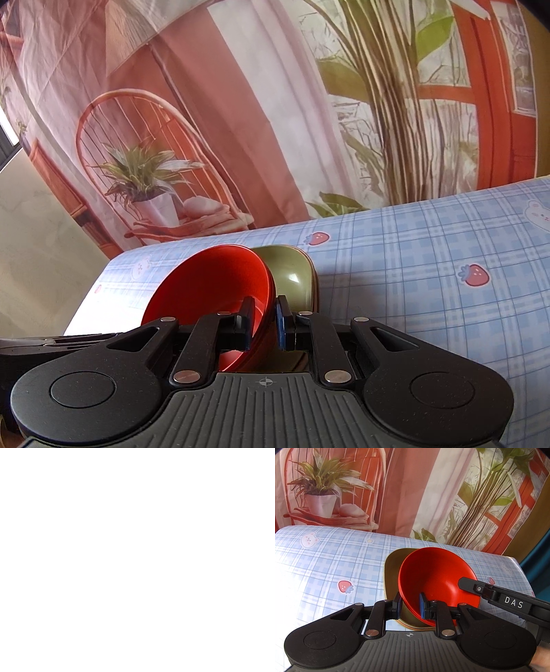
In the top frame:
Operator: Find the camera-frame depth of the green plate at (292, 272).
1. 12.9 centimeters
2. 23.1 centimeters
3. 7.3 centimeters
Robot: 2
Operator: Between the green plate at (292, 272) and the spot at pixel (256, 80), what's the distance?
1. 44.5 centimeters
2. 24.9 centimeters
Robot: 2
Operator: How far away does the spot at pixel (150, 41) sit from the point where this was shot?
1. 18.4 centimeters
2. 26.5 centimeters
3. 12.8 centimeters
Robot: 2
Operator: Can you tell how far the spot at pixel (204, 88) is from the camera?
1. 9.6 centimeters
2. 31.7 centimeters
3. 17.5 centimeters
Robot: 2
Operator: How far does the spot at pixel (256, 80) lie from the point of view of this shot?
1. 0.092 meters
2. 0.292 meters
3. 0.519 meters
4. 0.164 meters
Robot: 2
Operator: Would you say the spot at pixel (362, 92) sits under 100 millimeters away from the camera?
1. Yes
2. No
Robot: 2
